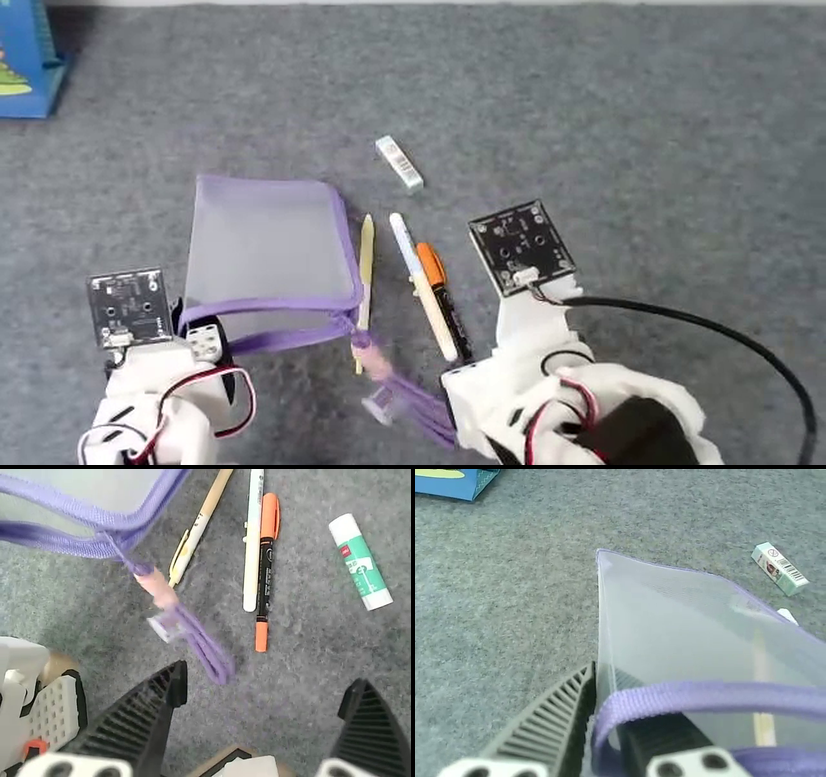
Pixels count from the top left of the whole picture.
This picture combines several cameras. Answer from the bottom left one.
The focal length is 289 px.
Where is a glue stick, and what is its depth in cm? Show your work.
Pixel: (359, 562)
Edge pixels: (338, 516), (381, 607)
Apparent span = √((381 − 338)² + (607 − 516)²) = 101 px
Real span ≈ 8.4 cm
Depth = focal length × real span / apparent span = 289 × 8.4 / 101 = 24.0 cm
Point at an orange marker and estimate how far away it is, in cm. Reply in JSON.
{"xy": [265, 565], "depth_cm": 25.6}
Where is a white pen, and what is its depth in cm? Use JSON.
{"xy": [252, 540], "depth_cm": 25.9}
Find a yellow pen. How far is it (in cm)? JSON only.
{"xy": [200, 523], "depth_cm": 27.0}
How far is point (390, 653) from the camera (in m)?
0.24
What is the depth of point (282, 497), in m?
0.27
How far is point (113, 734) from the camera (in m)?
0.09
